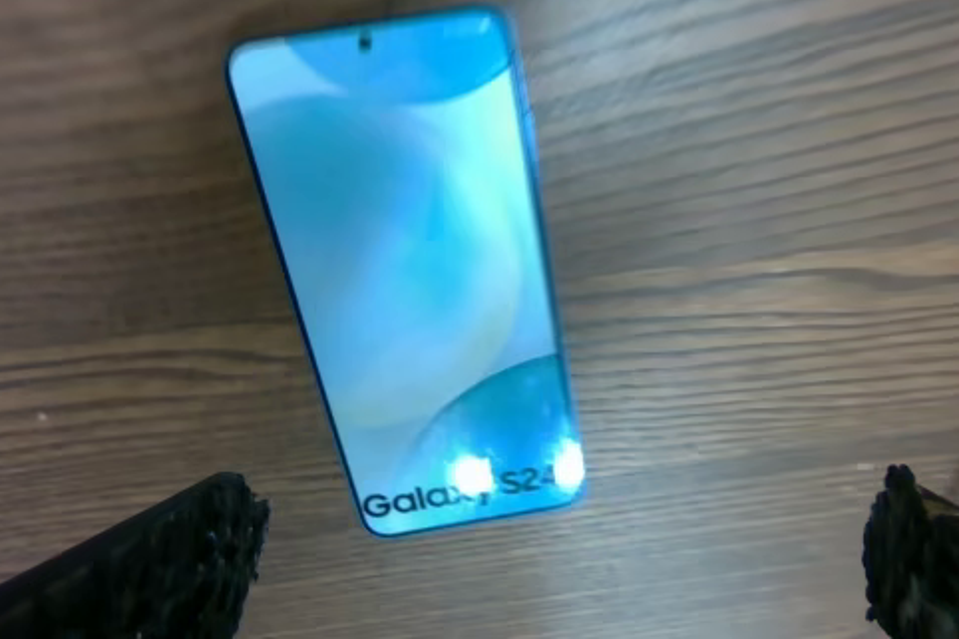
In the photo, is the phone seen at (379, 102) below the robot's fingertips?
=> No.
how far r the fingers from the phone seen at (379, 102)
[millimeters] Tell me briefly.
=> 119 mm from the fingertips.
